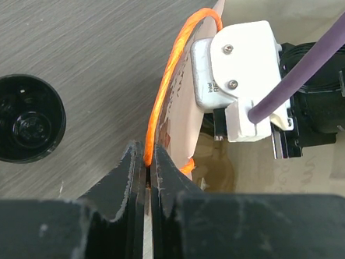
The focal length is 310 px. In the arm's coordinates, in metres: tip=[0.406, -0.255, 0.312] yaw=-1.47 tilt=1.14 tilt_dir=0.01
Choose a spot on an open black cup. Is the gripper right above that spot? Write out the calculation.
Open black cup: at (18, 117)
Spot straight below the gripper: (108, 176)
Gap right in the picture: about -0.117 m
Gap up in the picture: about 0.068 m
Picture right, in the arm's axes = (cos(yaw), sin(yaw)) = (cos(-1.47), sin(-1.47)) = (0.101, -0.995)
Picture up, in the arm's axes = (-sin(yaw), cos(yaw)) = (0.995, 0.101)
Move = gap right * picture right + gap up * picture up = -0.117 * (0.101, -0.995) + 0.068 * (0.995, 0.101) = (0.056, 0.123) m
New position = tip + move = (0.406, -0.255) + (0.056, 0.123) = (0.462, -0.132) m
Distance to move = sqrt(0.056^2 + 0.123^2) = 0.135 m
Lined up (within 0.02 m)? 0.135 >= 0.02, so no
